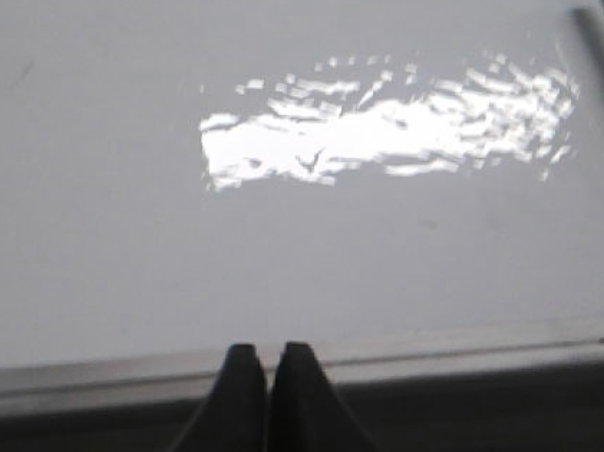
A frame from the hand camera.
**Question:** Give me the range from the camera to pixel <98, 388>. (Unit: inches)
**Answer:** about 9.8 in

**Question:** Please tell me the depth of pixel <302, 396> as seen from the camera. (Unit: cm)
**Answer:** about 9.4 cm

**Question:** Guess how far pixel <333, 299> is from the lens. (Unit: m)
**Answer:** about 0.277 m

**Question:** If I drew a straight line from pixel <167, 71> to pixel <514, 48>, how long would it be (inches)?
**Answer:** about 6.2 in

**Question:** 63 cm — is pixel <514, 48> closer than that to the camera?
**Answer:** yes

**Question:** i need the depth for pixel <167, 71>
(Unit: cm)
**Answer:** about 29.7 cm

